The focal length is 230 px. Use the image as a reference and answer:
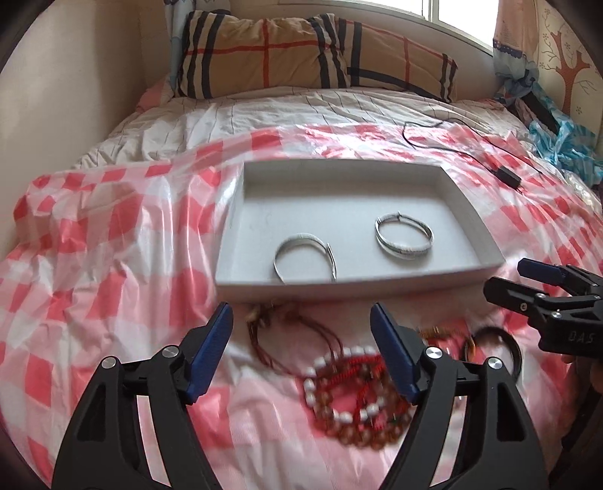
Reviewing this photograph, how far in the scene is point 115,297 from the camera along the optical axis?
0.164m

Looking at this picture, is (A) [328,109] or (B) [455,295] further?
(A) [328,109]

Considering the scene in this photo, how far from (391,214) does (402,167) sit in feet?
0.277

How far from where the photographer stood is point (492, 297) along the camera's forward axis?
11.6cm

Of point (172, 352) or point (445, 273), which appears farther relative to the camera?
point (445, 273)

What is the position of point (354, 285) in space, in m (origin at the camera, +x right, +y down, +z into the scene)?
(0.042, 0.031, 0.175)

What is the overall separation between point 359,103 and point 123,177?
670mm

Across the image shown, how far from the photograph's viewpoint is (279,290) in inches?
6.80

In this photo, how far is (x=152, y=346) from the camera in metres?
0.158

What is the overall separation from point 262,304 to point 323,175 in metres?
0.190

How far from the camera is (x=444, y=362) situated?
0.207ft

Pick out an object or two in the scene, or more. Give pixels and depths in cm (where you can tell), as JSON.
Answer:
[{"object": "beaded bracelet", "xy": [351, 407]}, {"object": "tray", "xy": [467, 226], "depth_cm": 24.2}]

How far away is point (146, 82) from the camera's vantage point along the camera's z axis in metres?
0.714

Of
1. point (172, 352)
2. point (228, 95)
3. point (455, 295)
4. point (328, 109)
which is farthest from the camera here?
point (228, 95)

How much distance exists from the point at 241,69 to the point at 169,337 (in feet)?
2.696

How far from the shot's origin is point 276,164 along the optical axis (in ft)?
0.938

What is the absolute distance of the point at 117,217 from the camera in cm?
22.6

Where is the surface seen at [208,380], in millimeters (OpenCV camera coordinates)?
(-36, 53, 76)
